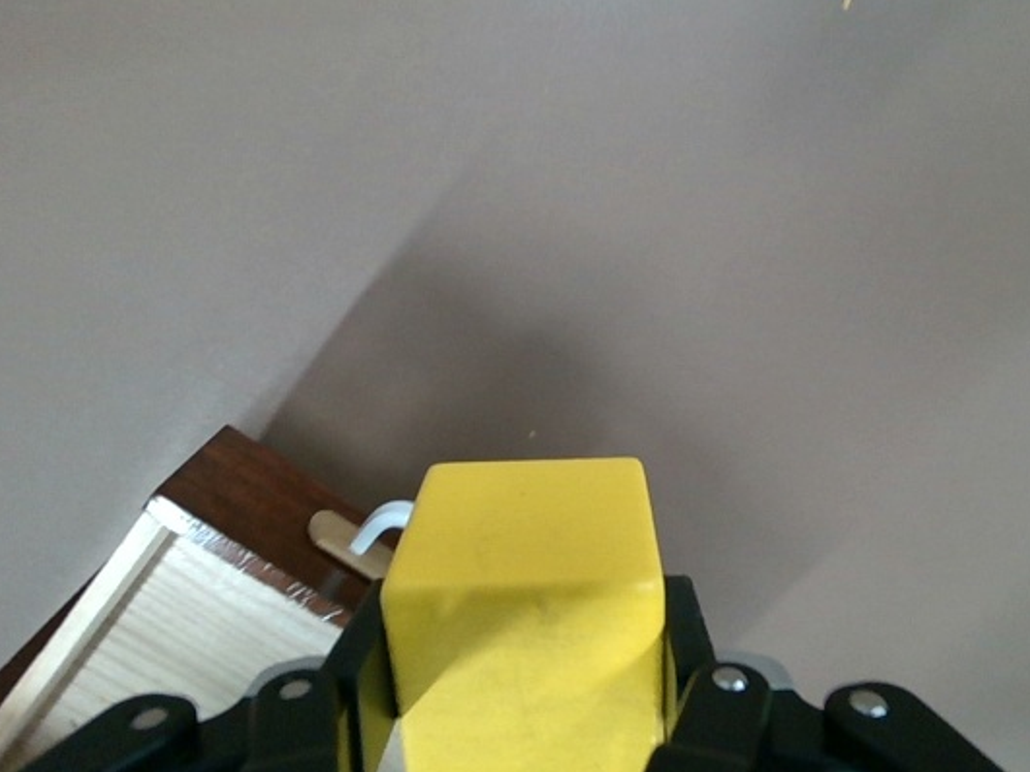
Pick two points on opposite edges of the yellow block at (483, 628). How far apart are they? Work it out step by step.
Physical size ≈ 4.8 cm
Endpoints: (387, 630), (662, 626)
Size in pixels = √((662 - 387)² + (630 - 626)²) = 275 px
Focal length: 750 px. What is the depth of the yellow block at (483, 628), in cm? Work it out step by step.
Distance = focal length × physical size / size in pixels = 750 × 4.8 / 275 = 13.1 cm
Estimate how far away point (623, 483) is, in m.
0.162
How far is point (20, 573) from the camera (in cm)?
49.0
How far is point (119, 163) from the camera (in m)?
0.418
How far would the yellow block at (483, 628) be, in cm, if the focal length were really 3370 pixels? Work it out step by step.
Distance = focal length × physical size / size in pixels = 3370 × 4.8 / 275 = 58.8 cm
